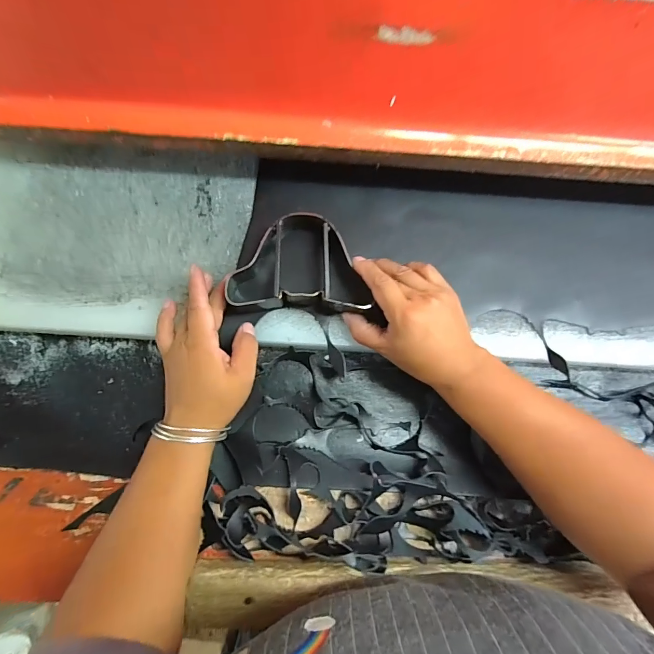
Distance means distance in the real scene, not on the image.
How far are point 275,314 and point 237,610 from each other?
0.838 ft

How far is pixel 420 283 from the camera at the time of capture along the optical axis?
0.348 m

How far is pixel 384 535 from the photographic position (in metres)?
0.349

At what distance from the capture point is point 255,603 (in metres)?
0.305

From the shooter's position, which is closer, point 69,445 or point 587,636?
point 587,636

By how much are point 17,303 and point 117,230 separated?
0.387 ft

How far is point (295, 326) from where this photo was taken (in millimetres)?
380

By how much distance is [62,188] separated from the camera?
394mm

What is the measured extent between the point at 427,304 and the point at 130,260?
11.65 inches

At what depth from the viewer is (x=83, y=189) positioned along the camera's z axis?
0.396 meters

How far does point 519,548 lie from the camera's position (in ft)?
1.091

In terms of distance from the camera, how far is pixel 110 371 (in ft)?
1.303

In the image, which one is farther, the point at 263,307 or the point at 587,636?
the point at 263,307

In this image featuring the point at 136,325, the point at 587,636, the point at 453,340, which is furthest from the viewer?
the point at 136,325

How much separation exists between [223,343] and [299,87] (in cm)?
24.1

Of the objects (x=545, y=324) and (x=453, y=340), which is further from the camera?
(x=545, y=324)

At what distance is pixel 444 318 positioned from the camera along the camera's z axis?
1.088 feet

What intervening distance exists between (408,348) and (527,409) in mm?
108

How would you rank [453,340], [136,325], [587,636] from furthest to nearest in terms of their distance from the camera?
[136,325] → [453,340] → [587,636]

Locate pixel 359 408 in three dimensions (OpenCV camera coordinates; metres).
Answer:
(0.035, 0.087, 0.398)

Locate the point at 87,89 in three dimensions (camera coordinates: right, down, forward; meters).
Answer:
(-0.208, -0.208, 0.327)

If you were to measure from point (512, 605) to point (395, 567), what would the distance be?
149 millimetres

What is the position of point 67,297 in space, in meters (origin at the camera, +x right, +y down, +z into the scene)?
(-0.258, -0.029, 0.373)
